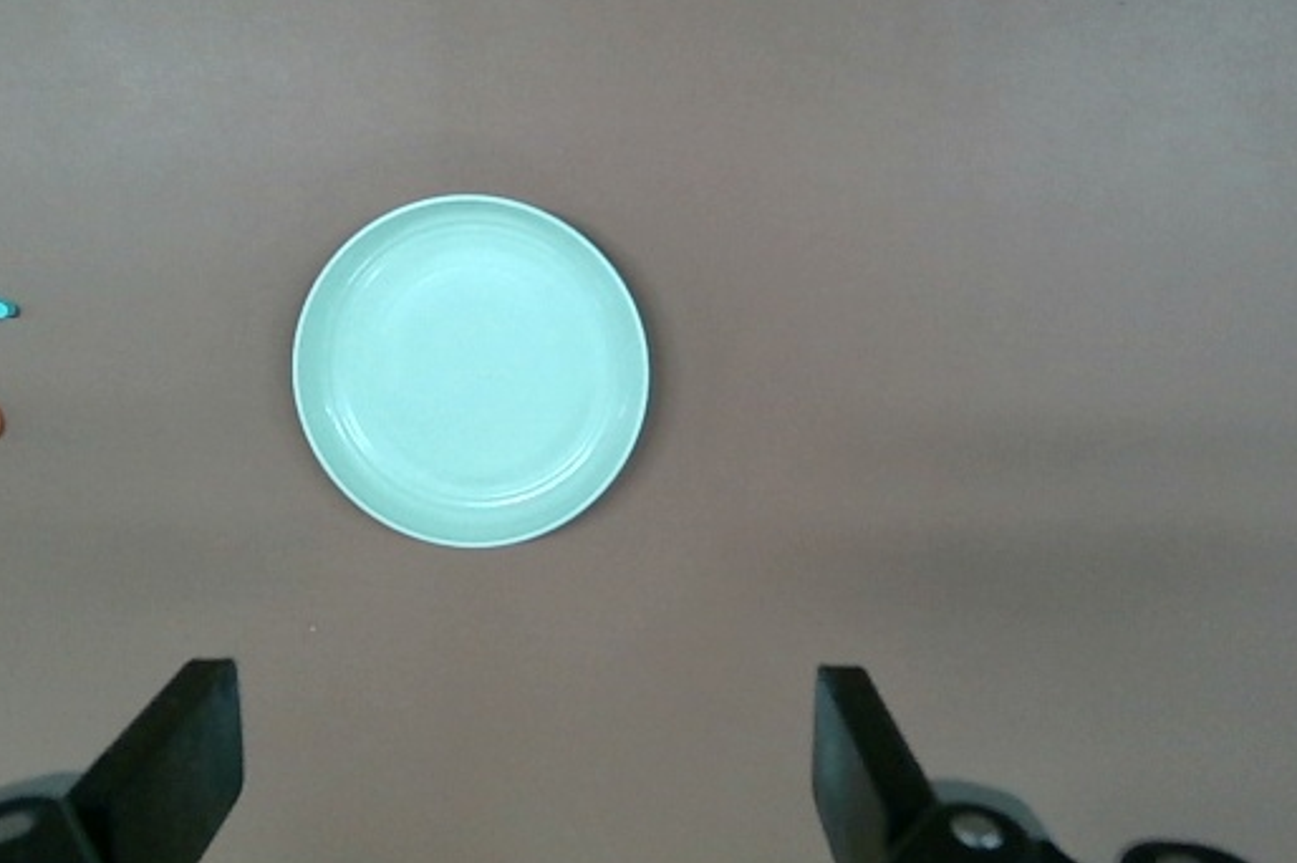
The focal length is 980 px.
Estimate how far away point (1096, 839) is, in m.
0.597
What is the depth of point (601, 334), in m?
0.557
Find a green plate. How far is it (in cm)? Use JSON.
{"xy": [470, 346], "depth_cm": 56.5}
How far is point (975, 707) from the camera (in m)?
0.589
